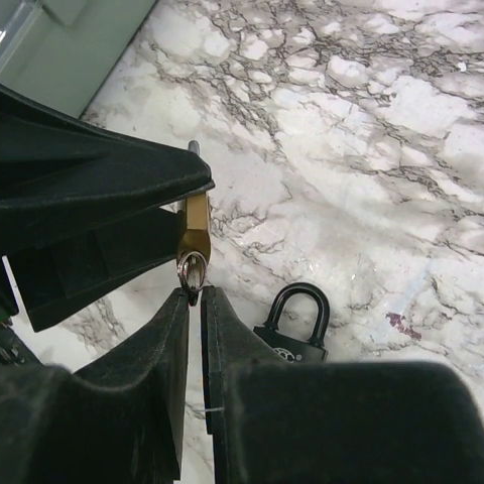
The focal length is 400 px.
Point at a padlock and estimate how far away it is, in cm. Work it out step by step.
Location: (297, 352)
Endpoints: (272, 303), (323, 338)
Span in pixels = √((323 − 272)² + (338 − 303)²) = 62 px
Actual span ≈ 4.3 cm
Depth = focal length × actual span ÷ span in pixels = 400 × 4.3 ÷ 62 = 27.7 cm
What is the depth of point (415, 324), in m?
0.263
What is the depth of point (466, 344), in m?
0.250
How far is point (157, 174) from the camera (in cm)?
13.6
